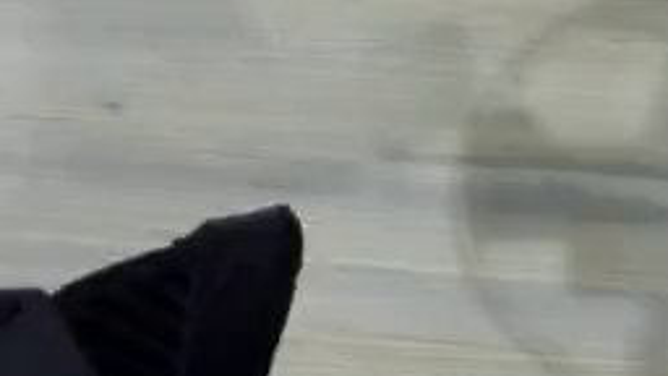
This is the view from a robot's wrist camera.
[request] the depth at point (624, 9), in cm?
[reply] Close to 44.7 cm.
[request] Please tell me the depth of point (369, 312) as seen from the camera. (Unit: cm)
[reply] That's 49.5 cm.
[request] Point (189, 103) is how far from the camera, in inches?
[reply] The camera is 19.6 in from point (189, 103).
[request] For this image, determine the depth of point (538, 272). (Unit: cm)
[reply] Point (538, 272) sits about 47.5 cm away.
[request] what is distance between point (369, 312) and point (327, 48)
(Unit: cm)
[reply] It's about 13.5 cm.
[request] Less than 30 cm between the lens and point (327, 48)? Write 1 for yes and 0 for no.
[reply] 0
